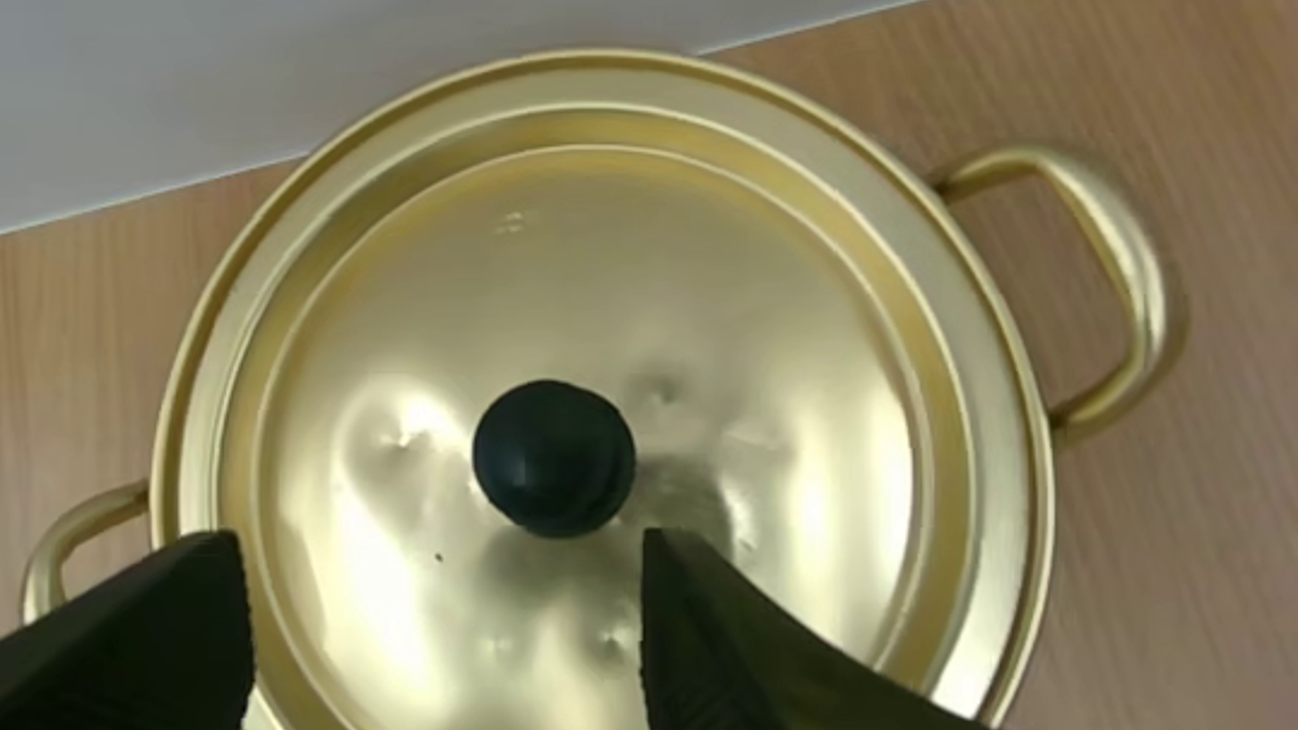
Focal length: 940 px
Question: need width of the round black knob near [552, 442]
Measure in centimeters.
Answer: roughly 3 centimeters

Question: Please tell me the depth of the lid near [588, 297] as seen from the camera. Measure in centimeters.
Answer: It's about 19 centimeters away.

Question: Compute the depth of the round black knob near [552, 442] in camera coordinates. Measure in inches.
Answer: Roughly 6 inches from the viewpoint.

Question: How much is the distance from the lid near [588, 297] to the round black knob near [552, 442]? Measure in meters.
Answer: Roughly 0.04 meters in a straight line.

